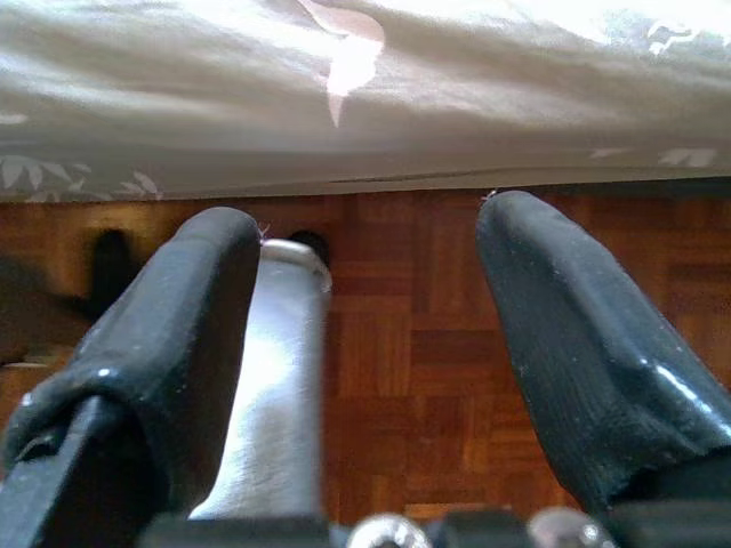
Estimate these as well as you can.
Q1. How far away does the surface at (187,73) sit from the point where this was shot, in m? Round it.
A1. Approximately 0.22 meters

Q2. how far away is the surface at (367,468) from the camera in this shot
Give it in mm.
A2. Approximately 782 millimeters

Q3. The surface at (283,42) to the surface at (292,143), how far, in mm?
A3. Approximately 61 millimeters

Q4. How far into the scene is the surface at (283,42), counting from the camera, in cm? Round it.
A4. Approximately 21 centimeters

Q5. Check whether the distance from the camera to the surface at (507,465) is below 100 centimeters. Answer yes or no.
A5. Yes

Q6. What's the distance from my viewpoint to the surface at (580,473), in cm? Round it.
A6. Approximately 6 centimeters

